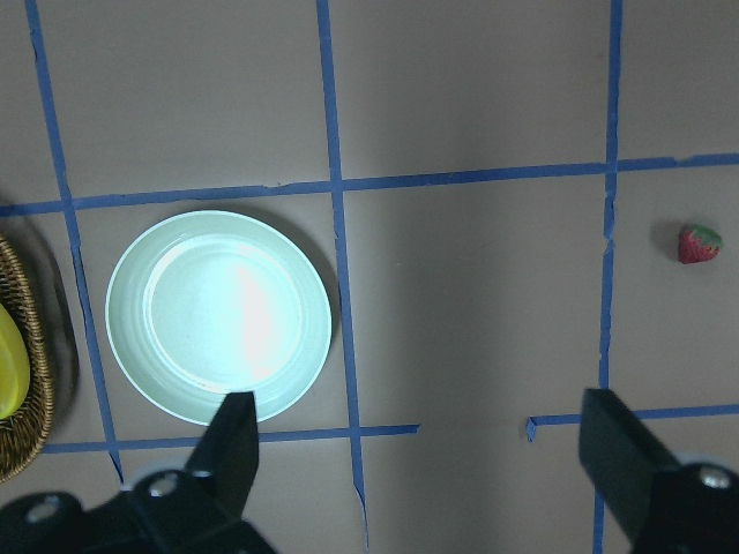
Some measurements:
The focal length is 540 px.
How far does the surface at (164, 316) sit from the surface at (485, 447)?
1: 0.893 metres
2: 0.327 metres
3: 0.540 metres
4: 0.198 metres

2

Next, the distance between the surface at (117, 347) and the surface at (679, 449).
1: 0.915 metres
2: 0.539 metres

2

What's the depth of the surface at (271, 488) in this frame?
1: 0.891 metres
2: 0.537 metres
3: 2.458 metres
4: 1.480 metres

2

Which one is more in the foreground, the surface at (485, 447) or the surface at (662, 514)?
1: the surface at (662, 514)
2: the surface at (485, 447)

1

